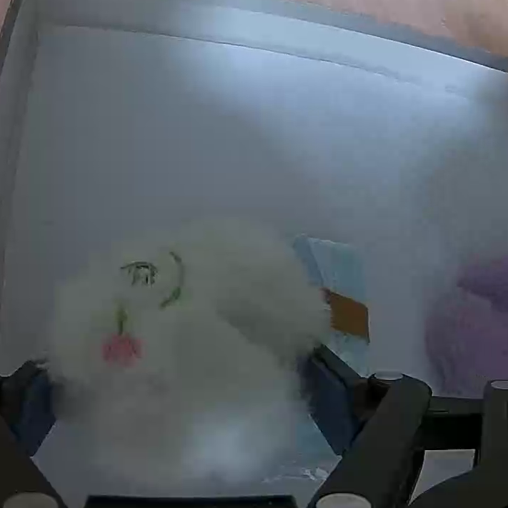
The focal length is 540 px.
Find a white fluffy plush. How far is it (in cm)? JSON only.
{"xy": [179, 341], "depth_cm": 12.2}
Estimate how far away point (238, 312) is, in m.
0.128
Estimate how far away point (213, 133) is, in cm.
20.8
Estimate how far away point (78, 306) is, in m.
0.130
